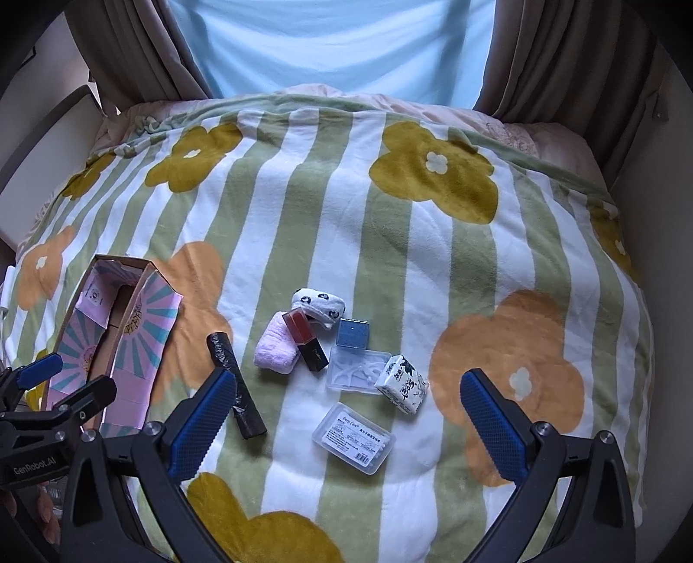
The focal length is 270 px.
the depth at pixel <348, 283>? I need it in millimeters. Estimated at 347mm.
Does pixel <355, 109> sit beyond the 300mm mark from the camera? yes
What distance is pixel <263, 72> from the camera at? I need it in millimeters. Roughly 664mm from the viewpoint.
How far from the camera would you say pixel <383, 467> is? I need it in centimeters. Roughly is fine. The depth is 24cm.
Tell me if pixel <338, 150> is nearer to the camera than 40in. yes
